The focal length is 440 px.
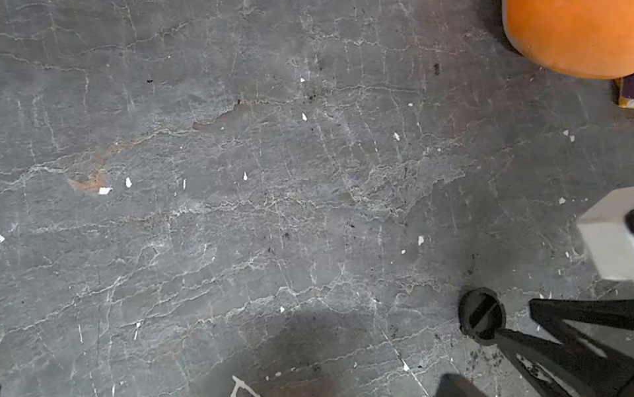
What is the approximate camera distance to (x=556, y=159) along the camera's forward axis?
403 mm

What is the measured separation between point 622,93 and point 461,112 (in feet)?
0.406

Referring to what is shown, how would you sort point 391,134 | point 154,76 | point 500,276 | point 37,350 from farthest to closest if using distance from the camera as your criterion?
point 500,276 > point 391,134 > point 154,76 > point 37,350

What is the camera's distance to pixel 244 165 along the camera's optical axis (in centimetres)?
27.6

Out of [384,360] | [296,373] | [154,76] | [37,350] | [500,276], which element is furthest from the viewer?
[500,276]

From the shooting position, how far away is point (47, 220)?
21.8cm

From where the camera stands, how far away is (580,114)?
42.3cm

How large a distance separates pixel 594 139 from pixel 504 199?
0.112 meters

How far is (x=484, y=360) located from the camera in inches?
13.72

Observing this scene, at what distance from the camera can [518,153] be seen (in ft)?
1.261

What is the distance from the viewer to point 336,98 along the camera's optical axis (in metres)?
0.312

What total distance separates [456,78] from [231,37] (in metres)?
0.179

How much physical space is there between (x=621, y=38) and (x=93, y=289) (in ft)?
1.208

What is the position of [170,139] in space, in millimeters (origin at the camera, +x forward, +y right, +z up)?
(254, -89, 33)

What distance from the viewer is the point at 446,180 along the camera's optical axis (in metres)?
0.349

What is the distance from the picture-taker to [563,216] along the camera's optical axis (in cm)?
39.9

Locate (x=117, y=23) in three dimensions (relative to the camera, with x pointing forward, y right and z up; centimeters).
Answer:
(24.3, -12.1, 10.0)

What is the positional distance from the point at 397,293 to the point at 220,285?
4.83 inches

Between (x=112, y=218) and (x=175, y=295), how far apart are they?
55mm

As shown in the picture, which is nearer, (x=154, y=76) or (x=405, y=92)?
(x=154, y=76)

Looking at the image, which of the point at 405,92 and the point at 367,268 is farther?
the point at 405,92

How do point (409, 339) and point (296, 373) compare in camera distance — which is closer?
point (296, 373)

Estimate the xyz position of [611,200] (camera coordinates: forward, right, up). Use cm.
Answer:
(21.9, 11.7, 0.1)
